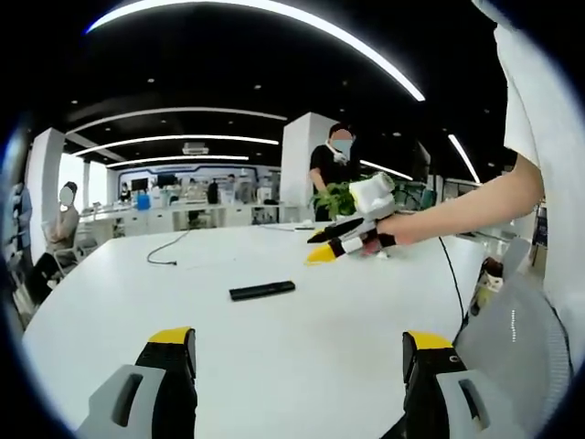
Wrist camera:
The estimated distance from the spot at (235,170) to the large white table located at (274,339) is 500.4 centimetres.
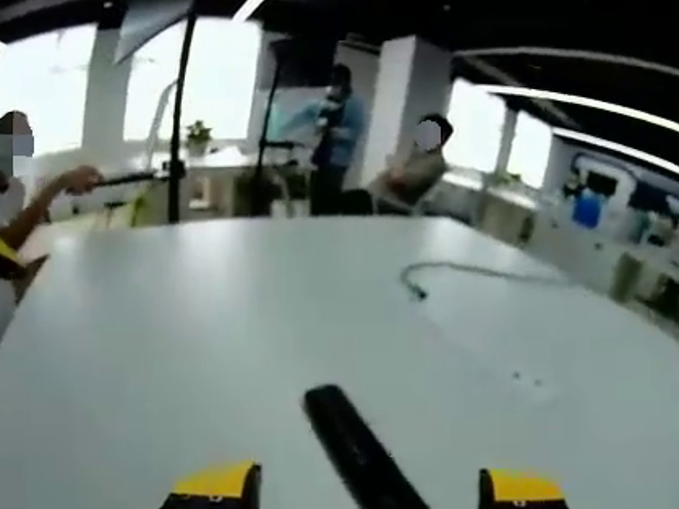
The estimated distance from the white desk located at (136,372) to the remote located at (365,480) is 23.6 centimetres.
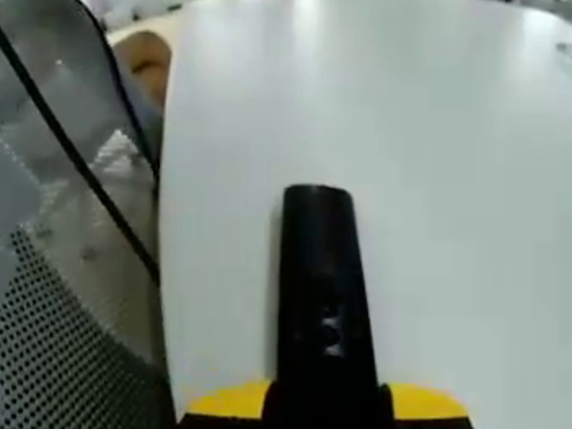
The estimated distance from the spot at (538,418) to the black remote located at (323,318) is 10.4 centimetres.
